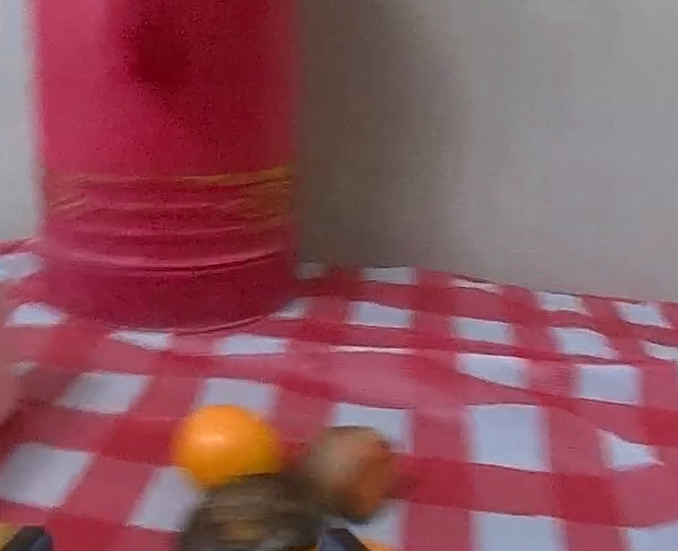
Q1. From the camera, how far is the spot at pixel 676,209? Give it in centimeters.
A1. Approximately 46.8 centimeters.

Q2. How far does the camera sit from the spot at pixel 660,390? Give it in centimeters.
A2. Approximately 32.3 centimeters.

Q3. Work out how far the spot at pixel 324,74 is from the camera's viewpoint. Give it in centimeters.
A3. Approximately 46.6 centimeters.

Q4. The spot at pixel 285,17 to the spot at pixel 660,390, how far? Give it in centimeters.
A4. Approximately 25.7 centimeters.

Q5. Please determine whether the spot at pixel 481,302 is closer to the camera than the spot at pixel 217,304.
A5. No.

